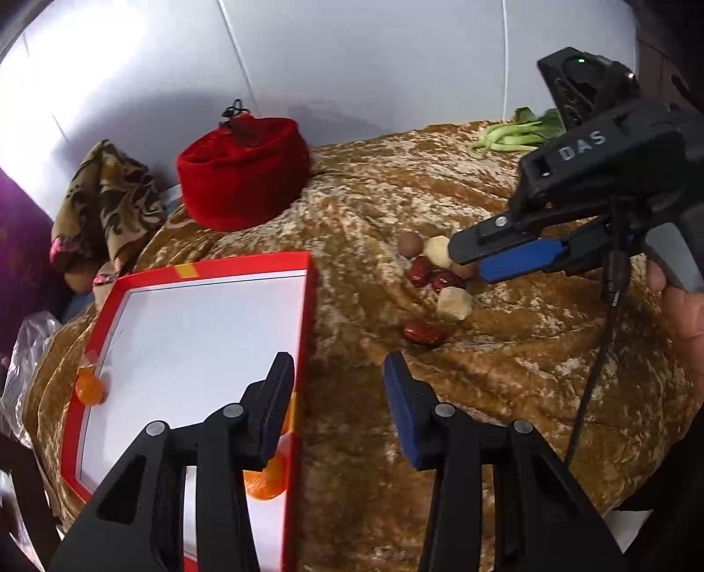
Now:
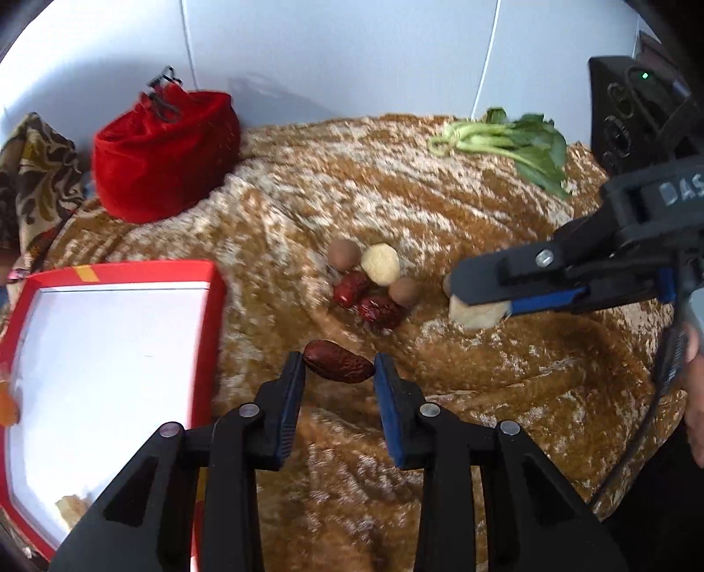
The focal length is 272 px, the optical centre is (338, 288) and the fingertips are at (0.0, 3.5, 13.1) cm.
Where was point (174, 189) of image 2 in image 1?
[261, 201]
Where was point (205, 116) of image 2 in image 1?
[282, 139]
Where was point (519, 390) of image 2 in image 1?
[556, 341]
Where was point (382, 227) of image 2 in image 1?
[436, 222]
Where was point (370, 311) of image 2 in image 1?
[440, 286]
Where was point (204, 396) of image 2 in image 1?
[306, 351]
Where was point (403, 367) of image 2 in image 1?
[461, 327]
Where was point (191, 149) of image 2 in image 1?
[274, 167]
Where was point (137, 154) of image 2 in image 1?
[224, 173]
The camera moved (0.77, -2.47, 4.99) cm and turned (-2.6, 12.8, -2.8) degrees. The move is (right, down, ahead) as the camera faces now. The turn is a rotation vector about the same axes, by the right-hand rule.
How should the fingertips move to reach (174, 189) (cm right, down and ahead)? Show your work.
Same point in image 1: (261, 201)
Lens distortion: too large to triangulate
Estimated depth ≈ 19.5 cm
Right of the camera ≈ -14.3 cm
Down from the camera ≈ -8.6 cm
Offset = (right, down, depth) - fingertips = (-14.3, -8.6, 19.5) - (0.0, 3.5, 13.1) = (-14.3, -12.1, 6.4) cm
Between the fingers? no
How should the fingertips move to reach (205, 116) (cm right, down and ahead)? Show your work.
Same point in image 1: (282, 139)
Lens distortion: too large to triangulate
Estimated depth ≈ 18.4 cm
Right of the camera ≈ -11.8 cm
Down from the camera ≈ -15.3 cm
Offset = (right, down, depth) - fingertips = (-11.8, -15.3, 18.4) - (0.0, 3.5, 13.1) = (-11.8, -18.8, 5.3) cm
Between the fingers? no
